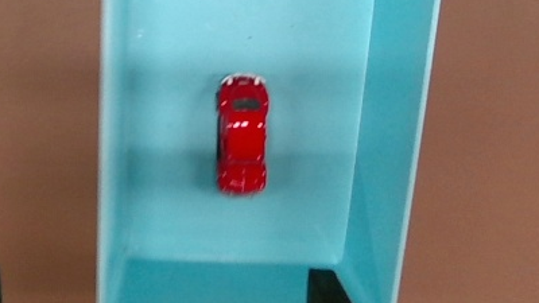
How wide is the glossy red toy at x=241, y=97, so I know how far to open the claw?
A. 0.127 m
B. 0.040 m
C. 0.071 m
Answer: B
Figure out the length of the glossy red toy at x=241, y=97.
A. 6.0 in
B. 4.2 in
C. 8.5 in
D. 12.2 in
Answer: B
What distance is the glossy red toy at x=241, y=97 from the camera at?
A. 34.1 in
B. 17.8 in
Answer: B
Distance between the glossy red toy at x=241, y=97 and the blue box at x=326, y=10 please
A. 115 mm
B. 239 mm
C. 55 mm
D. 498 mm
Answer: A
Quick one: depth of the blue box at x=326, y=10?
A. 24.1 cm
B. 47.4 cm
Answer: B
